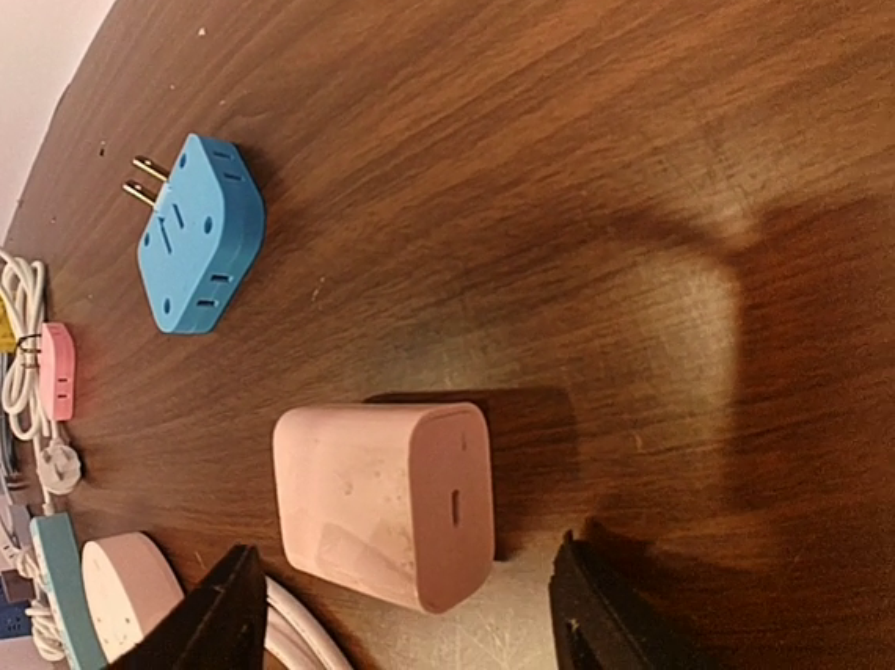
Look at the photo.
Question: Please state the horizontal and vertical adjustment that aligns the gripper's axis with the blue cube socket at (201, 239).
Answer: 6.7 centimetres left, 3.5 centimetres up

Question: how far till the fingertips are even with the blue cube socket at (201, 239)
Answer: 9.6 centimetres

